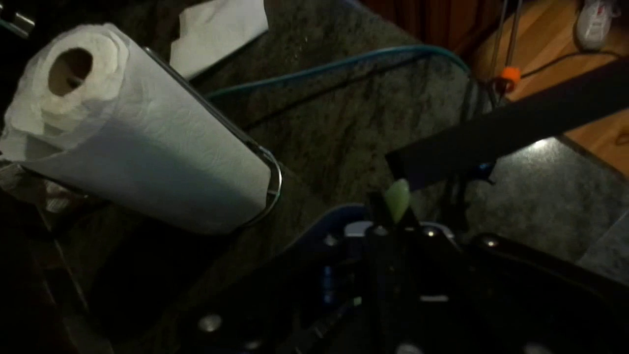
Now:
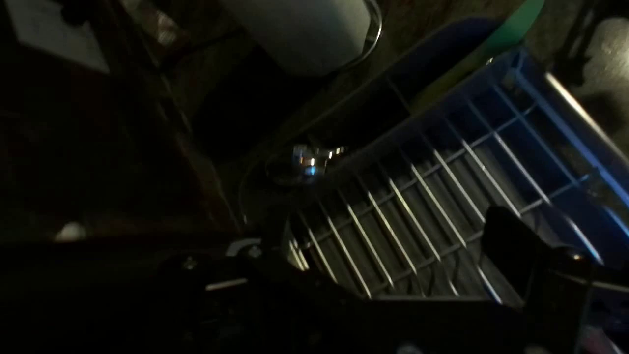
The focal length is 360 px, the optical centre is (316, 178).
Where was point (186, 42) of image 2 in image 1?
[83, 203]
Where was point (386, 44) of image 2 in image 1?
[288, 196]
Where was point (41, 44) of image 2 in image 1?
out of view
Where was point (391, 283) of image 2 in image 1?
out of view
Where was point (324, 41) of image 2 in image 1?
[220, 208]
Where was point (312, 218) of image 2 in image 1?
out of view
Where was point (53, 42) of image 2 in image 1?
out of view
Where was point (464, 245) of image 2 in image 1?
out of view
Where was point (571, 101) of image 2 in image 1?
hidden
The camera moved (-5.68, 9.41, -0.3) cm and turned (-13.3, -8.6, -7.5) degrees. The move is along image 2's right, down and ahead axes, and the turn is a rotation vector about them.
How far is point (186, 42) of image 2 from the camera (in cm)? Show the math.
Match in image 1: (83, 203)
Lens distortion: small
Without the rotation = (83, 203) rotated by (13.3, 8.6, 7.5) degrees = (154, 95)
Parallax in y = 95 − 42 = 53 px
Pixels from centre = 95 − 178 = -83 px
Depth = (focal length × move down − pixels from centre × move ahead) / parallax = (360 × 9.41 − (-83) × (-0.3)) / 53 = (3387.6 − 24.9) / 53 = 3362.7 / 53 = 63.4 cm
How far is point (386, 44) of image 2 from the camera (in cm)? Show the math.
Match in image 1: (288, 196)
Lens distortion: small
Without the rotation = (288, 196) rotated by (13.3, 8.6, 7.5) degrees = (346, 111)
Parallax in y = 111 − 44 = 67 px
Pixels from centre = 111 − 178 = -67 px
Depth = (focal length × move down − pixels from centre × move ahead) / parallax = (360 × 9.41 − (-67) × (-0.3)) / 67 = (3387.6 − 20.1) / 67 = 3367.5 / 67 = 50.3 cm
